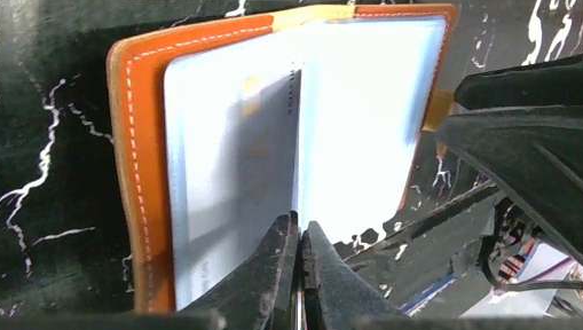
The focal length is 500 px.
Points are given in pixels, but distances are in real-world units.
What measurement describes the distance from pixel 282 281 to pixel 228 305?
0.70 inches

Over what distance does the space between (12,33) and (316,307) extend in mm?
91

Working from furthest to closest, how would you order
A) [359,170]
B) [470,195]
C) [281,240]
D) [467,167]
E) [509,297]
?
[509,297]
[470,195]
[467,167]
[359,170]
[281,240]

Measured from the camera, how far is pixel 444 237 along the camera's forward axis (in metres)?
0.339

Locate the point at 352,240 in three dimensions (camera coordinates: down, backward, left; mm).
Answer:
(38, -250, -31)

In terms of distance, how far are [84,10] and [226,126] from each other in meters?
0.048

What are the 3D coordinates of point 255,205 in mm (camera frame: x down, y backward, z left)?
(14, -170, 12)

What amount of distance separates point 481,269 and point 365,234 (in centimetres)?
20.3

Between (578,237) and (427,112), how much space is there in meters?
0.080

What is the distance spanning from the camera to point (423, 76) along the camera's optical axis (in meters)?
0.206

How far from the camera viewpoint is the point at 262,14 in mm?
147

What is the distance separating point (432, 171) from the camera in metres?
0.279

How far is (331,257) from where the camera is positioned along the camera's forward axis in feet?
0.356

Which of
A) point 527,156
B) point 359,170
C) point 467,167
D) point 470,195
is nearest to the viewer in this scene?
point 527,156

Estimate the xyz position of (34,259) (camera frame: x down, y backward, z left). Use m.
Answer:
(0.026, -0.139, 0.071)

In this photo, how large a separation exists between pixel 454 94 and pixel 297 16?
100 mm

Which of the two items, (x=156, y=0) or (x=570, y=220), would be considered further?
(x=570, y=220)

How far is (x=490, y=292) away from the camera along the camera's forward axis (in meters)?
0.467

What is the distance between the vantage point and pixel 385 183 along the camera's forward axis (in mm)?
225

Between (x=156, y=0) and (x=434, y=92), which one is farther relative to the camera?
(x=434, y=92)

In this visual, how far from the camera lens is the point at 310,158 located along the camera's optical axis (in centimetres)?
18.4

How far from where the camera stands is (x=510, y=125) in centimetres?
17.8
